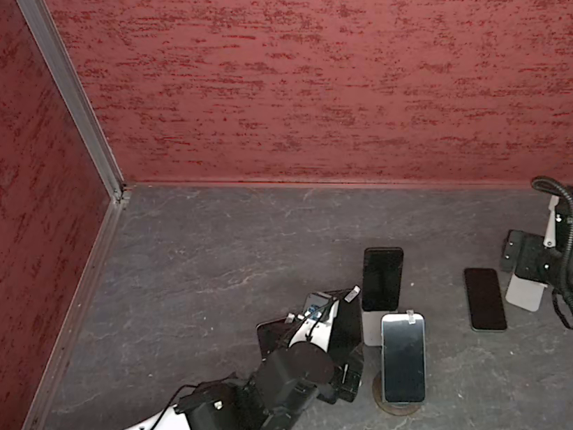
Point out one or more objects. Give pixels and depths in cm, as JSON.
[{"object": "rear black phone", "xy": [382, 276], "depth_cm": 109.4}]
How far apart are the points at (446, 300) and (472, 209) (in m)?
0.274
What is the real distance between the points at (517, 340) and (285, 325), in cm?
50.8
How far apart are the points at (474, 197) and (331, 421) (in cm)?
64.0
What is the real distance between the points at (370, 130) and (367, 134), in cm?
1.6
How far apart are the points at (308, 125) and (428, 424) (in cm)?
65.8
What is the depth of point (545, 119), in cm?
111.4
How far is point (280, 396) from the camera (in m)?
0.535
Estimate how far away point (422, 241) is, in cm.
113.8
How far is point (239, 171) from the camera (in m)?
1.243
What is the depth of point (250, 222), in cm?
116.9
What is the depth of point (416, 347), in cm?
85.2
